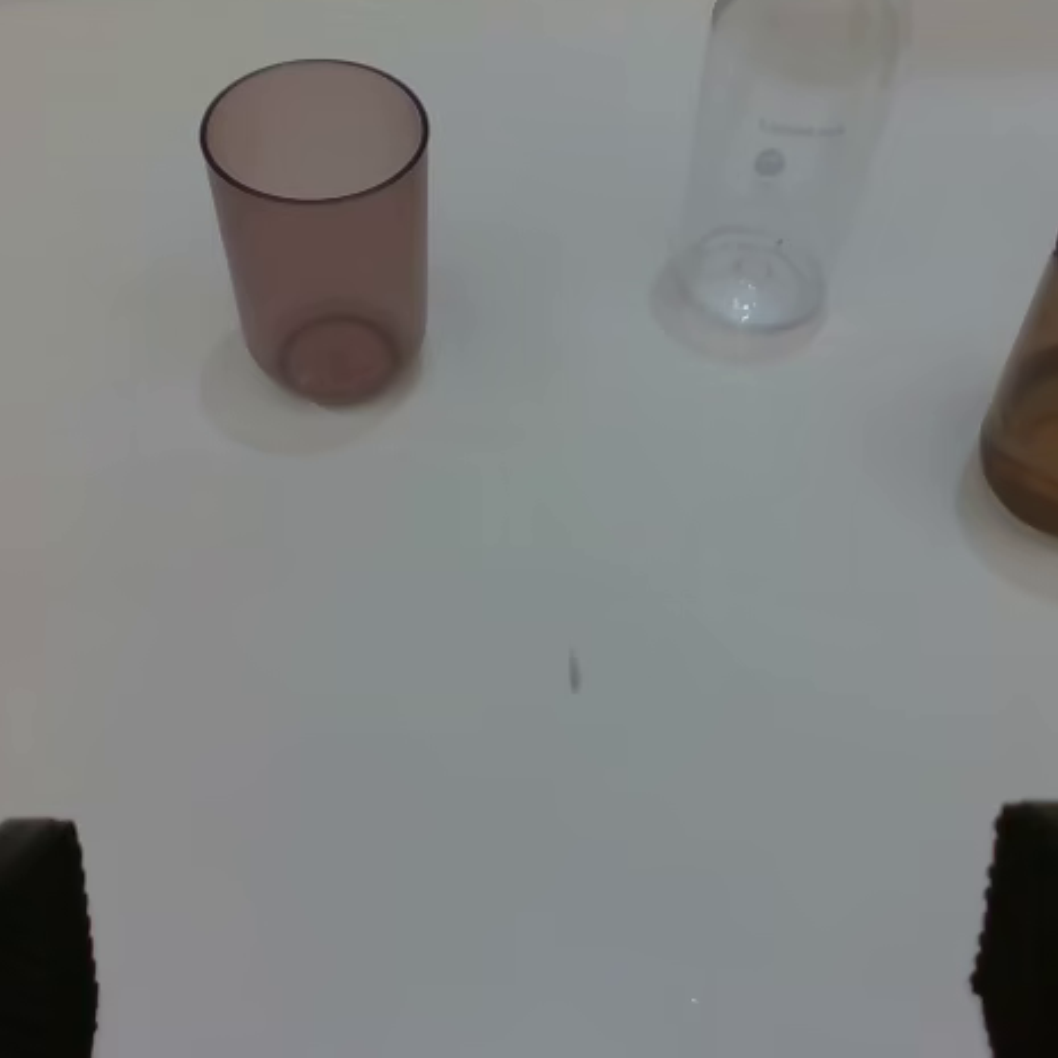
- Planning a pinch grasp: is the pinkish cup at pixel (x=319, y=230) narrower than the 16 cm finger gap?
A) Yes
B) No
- A)
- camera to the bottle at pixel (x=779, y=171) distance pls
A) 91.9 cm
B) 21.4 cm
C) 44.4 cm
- C)
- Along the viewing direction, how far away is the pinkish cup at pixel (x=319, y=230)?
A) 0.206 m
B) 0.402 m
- B)
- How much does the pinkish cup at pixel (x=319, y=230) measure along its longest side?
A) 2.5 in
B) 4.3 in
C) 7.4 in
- B)
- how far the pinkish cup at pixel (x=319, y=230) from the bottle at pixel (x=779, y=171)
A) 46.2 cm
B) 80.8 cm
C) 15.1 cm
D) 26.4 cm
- C)
